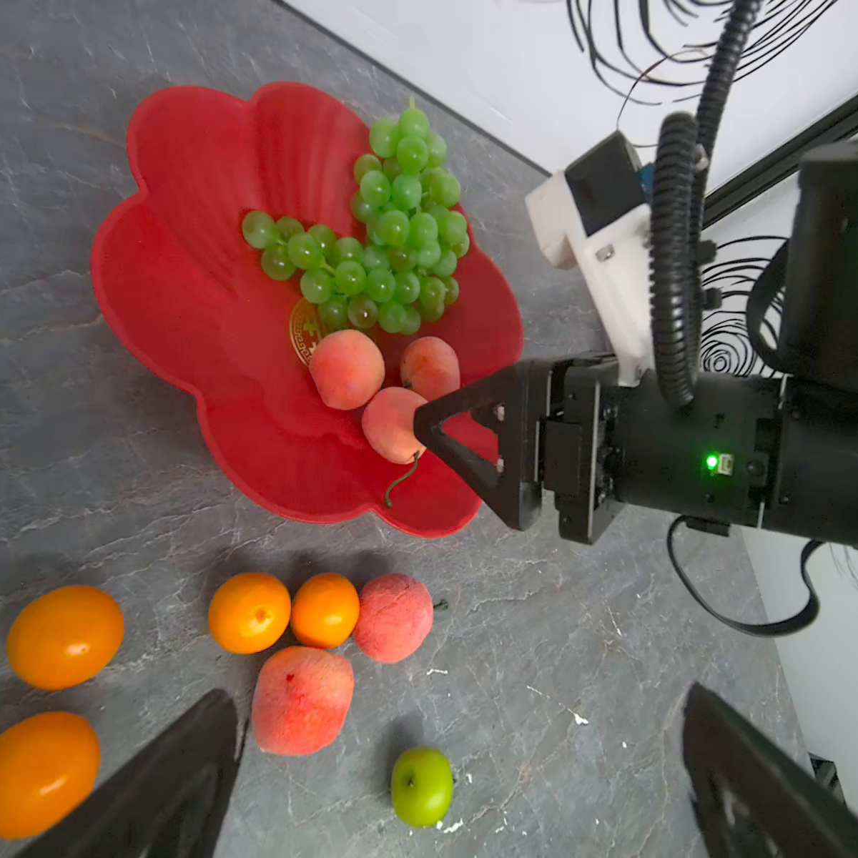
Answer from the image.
**Question:** Compute the up-down displacement of the red fruit bowl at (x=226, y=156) from the gripper's pointing axis in the gripper's frame. Answer in cm. Digits only. Count up as positive.
**Answer:** 10

**Question:** How far does the peach at (x=302, y=698) sit from the gripper fingertips (cm)? Digits only.
**Answer:** 13

**Question:** Which way to the red fruit bowl from the tool tip, left or right?
**Answer:** left

